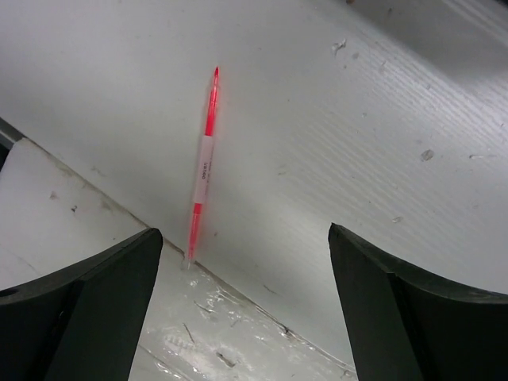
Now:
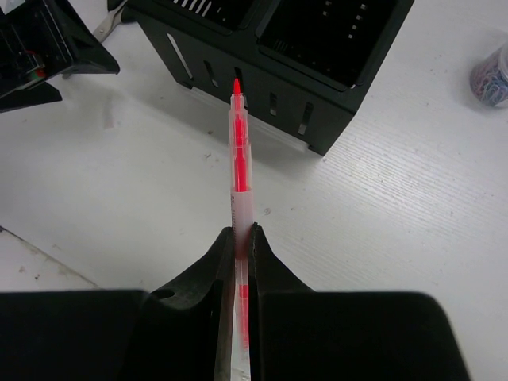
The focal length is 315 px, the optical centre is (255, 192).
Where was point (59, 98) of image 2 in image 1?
out of view
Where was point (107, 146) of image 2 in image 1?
[166, 14]
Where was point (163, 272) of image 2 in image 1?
[248, 226]
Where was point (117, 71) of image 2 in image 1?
out of view
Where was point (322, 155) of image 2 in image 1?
out of view
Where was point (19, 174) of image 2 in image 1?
[33, 52]
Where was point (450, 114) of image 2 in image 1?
out of view
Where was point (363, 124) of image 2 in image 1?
out of view
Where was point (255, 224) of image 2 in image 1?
on the gripper
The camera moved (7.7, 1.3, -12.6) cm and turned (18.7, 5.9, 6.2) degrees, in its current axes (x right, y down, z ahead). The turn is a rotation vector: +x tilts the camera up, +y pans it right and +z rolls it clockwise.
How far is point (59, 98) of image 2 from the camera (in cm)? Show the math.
In image 1: out of view, so can't triangulate
Depth ≈ 34.4 cm
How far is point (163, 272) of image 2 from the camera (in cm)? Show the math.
In image 1: (248, 226)
Lens distortion: small
Without the rotation = (248, 226) rotated by (-18.7, -5.9, -6.2) degrees = (223, 341)
Shift in y = 341 - 272 = 69 px
Pixels from centre = 341 - 192 = 149 px
Depth = (focal length · move down - pixels from centre · move ahead) / shift = (315 · 1.3 - 149 · (-12.6)) / 69 = (409.5 - (-1877.4)) / 69 = 2286.9 / 69 = 33.1 cm
